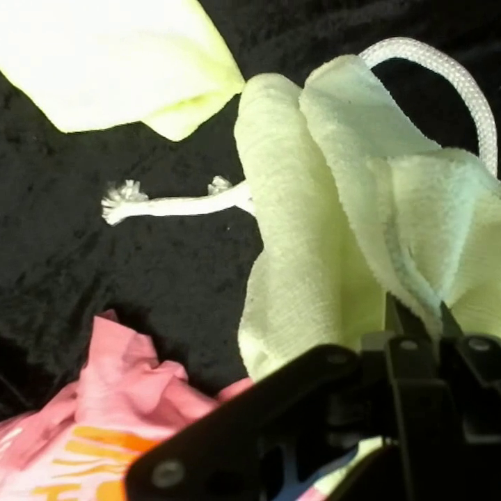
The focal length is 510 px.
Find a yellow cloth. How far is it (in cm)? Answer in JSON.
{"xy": [114, 61], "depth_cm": 33.9}
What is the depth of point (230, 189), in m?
0.406
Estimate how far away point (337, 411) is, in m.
0.118
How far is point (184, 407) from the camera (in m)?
0.453
